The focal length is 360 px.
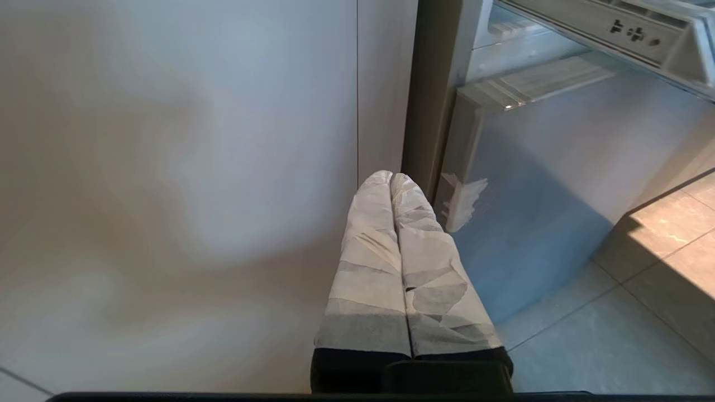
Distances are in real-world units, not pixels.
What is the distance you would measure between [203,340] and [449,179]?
42.5cm

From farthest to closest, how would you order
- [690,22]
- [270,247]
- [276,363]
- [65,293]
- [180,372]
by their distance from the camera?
1. [276,363]
2. [180,372]
3. [270,247]
4. [65,293]
5. [690,22]

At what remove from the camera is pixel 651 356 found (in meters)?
0.994

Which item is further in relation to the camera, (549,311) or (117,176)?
(549,311)

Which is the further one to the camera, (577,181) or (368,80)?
(577,181)

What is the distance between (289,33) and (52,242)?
281mm

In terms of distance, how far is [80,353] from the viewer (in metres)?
0.432

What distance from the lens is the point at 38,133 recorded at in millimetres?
271

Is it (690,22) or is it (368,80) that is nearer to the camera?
(690,22)

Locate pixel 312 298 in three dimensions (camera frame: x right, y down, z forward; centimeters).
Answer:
(-7.3, 15.8, 62.3)

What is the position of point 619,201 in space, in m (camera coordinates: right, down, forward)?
(0.590, -0.009, 0.806)

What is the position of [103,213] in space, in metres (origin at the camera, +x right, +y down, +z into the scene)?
(-0.230, 0.008, 0.335)

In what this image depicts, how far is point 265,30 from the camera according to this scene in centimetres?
30.1

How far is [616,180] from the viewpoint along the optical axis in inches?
27.82

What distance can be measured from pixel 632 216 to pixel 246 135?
4.970 ft

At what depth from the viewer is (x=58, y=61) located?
0.820 ft

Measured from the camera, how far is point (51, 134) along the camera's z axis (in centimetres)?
27.5

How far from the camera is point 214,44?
0.947 feet

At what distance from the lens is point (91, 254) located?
1.166ft

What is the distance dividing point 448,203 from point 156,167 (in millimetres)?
345

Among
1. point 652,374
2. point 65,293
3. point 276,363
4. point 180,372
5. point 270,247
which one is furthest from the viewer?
point 652,374

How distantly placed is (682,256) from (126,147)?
5.292 feet

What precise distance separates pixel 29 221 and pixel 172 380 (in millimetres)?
377
